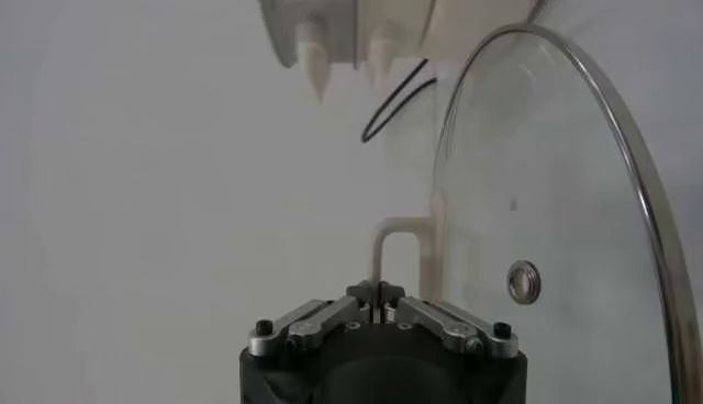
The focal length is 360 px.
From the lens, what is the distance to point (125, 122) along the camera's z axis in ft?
1.98

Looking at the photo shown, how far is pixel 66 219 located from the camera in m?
0.60

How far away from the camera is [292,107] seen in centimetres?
61.0

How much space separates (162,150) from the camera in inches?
23.79

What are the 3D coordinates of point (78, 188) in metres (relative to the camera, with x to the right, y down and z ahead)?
(-0.463, -0.026, 0.603)

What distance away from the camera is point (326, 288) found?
613 millimetres

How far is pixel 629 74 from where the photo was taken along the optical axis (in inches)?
8.72

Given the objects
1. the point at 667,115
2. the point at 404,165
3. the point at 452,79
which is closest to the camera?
the point at 667,115

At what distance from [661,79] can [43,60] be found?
80.8cm

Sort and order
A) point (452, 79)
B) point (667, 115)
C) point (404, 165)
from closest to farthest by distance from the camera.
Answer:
point (667, 115)
point (452, 79)
point (404, 165)

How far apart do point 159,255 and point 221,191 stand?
5.92 inches

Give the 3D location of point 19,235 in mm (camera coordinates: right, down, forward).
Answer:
(-563, 54, 602)

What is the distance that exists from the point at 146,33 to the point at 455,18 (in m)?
0.55

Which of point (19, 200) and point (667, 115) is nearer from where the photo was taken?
point (667, 115)

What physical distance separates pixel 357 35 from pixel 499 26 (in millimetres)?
116

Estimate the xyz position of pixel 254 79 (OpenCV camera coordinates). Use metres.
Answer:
(-0.167, -0.209, 0.608)

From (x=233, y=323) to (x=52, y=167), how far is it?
0.40 metres

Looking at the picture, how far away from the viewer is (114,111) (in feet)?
1.97

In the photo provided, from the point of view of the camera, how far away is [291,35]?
294 mm

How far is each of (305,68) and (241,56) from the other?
363 mm

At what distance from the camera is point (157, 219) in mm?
606

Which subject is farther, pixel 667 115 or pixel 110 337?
pixel 110 337

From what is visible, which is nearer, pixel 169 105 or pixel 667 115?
pixel 667 115
